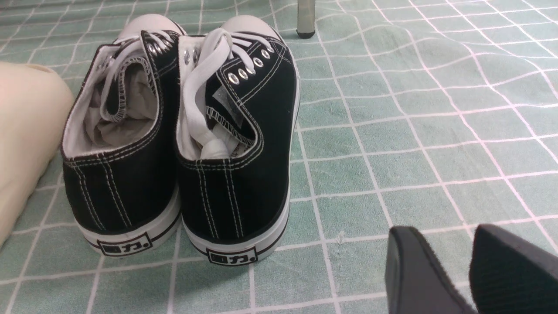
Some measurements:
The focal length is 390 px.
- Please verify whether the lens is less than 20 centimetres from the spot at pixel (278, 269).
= No
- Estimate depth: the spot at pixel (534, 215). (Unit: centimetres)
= 27.2
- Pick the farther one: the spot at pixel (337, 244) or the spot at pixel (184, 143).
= spot at pixel (337, 244)
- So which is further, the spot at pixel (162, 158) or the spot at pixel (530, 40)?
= spot at pixel (530, 40)
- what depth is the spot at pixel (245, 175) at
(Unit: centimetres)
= 21.1
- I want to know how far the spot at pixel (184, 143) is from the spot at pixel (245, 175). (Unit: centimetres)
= 4.1
